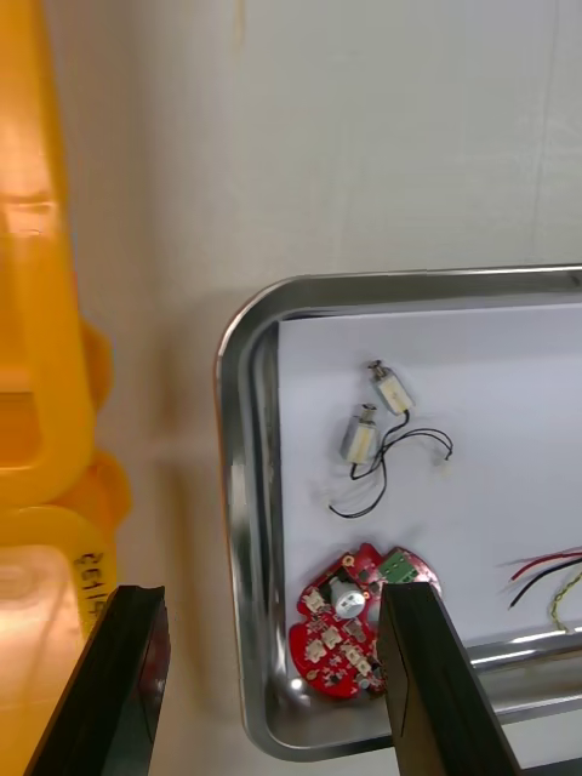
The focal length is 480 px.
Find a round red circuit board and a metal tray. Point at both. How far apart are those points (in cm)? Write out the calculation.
Round red circuit board: pixel (330, 652), depth ≈ 25.7 cm
Metal tray: pixel (279, 715), depth ≈ 25.4 cm
Difference in the image plane ≈ 4.3 cm
Depth difference = 25.7 - 25.4 = 0.3 cm
Total distance = sqrt(difference in the image plane^2 + depth difference^2) = sqrt(4.3^2 + 0.3^2) = 4.3 cm
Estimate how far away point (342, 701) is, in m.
0.269
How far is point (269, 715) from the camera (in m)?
0.247
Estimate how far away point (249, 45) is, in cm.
18.5
